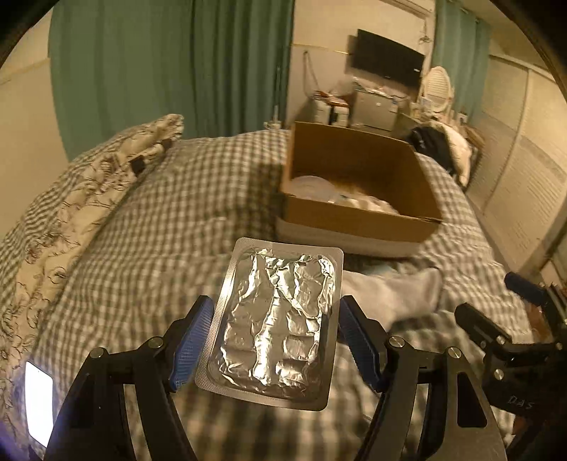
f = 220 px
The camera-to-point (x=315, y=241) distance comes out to 0.277 m.
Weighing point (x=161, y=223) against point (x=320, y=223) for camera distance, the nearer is point (x=320, y=223).
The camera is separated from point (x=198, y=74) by 1.516 m.
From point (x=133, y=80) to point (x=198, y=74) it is 0.995 m.
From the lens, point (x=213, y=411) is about 0.112 m away.
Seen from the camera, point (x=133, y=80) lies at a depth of 0.782 m.
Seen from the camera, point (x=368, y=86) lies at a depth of 1.480 m.
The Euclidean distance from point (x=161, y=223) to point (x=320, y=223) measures 0.262 m.
